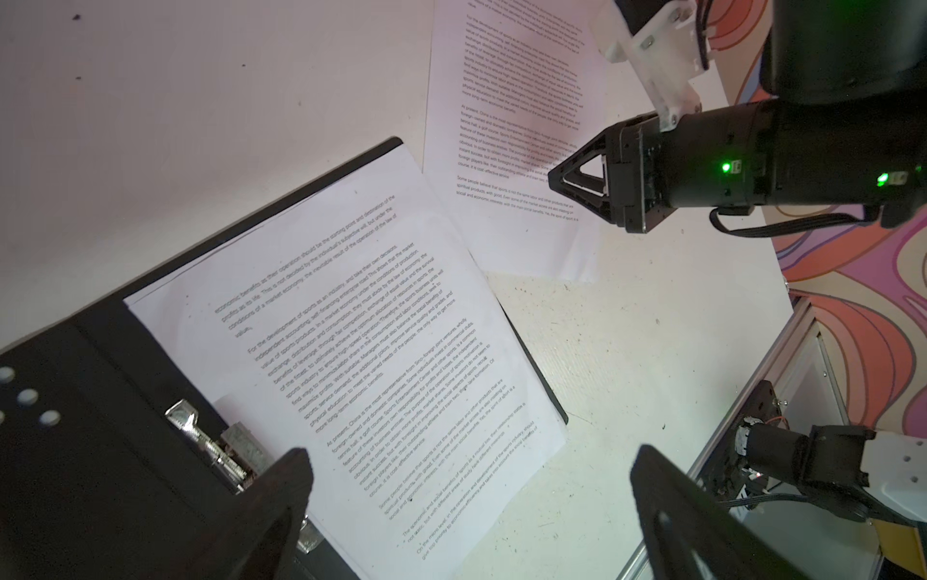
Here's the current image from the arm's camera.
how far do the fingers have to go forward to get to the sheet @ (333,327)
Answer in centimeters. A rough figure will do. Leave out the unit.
14
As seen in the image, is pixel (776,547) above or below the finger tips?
Below.
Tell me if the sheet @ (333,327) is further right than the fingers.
No.
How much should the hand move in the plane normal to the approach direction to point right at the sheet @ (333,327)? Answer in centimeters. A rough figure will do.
10 to the left; 5 down
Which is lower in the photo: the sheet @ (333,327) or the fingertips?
The fingertips.
